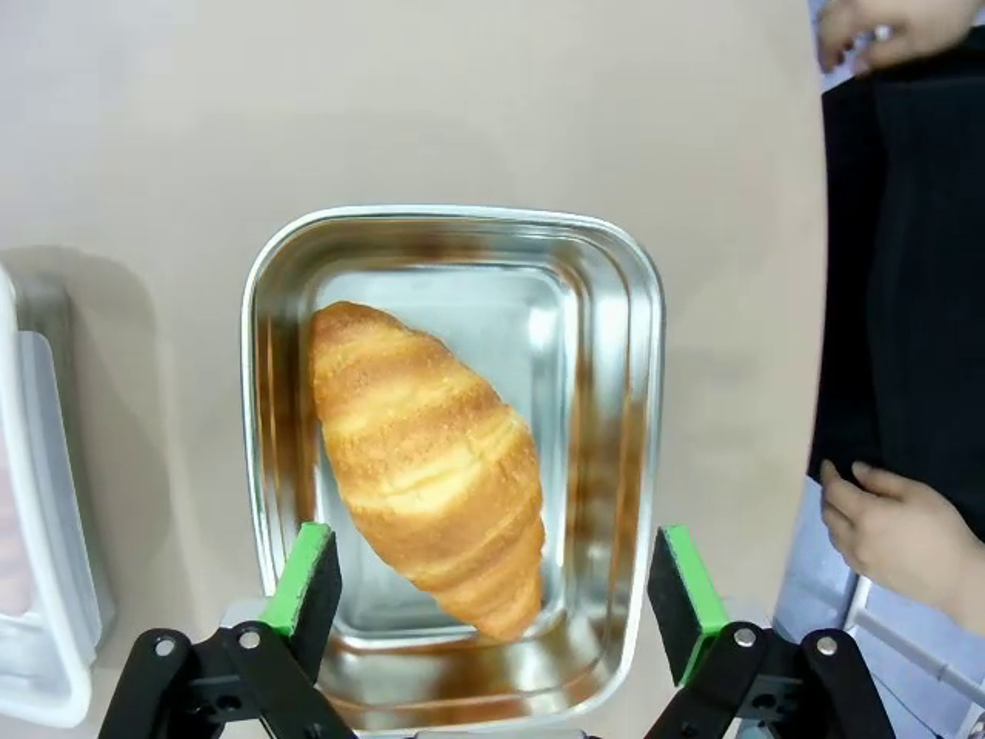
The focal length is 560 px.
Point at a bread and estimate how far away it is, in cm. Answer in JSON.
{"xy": [430, 471], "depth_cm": 16.9}
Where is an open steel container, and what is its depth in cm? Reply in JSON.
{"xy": [633, 308], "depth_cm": 17.8}
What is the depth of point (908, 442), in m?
0.277
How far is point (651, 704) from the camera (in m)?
0.260
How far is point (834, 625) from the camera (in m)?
1.456
